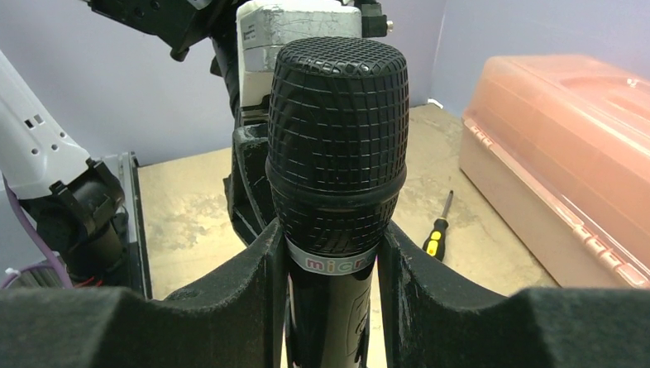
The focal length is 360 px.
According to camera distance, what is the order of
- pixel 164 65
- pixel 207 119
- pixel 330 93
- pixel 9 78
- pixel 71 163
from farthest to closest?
pixel 207 119 → pixel 164 65 → pixel 71 163 → pixel 9 78 → pixel 330 93

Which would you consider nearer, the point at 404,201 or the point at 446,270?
the point at 446,270

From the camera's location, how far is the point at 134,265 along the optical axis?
0.479m

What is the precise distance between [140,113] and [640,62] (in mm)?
844

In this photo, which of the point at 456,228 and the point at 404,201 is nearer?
the point at 456,228

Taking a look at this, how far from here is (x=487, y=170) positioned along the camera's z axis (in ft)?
1.869

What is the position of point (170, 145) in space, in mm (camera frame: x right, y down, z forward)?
(-314, -77, 742)

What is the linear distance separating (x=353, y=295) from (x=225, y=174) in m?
0.572

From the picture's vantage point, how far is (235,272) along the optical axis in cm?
9.0

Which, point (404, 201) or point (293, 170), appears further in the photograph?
point (404, 201)

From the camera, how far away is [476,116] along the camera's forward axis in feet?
1.899

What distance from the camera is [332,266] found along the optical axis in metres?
0.120

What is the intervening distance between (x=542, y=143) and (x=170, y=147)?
0.662 metres

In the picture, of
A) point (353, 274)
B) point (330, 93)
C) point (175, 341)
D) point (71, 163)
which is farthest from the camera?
point (71, 163)

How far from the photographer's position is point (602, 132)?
373 millimetres

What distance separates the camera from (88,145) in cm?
67.4

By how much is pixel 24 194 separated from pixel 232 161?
31.6 centimetres

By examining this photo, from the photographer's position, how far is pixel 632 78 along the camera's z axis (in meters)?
0.485

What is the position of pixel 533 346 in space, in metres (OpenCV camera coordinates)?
(0.020, 0.016, 0.034)

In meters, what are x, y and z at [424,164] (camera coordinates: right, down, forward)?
(0.194, -0.038, 0.693)

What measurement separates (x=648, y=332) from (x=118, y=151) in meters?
0.801

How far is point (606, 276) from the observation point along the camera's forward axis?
0.364 m

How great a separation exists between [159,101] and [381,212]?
2.245 feet
